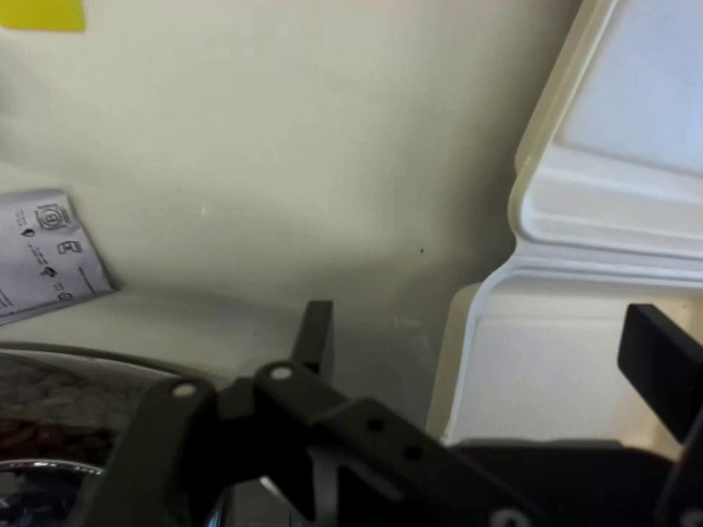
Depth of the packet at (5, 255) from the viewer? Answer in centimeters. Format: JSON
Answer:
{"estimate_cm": 24.6}
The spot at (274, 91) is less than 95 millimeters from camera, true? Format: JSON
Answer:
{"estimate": false}
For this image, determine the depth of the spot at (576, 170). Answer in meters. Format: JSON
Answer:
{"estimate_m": 0.249}
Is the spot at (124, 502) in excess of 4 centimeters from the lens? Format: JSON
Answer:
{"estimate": true}
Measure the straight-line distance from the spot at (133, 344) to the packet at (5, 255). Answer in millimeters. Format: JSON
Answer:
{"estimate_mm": 72}
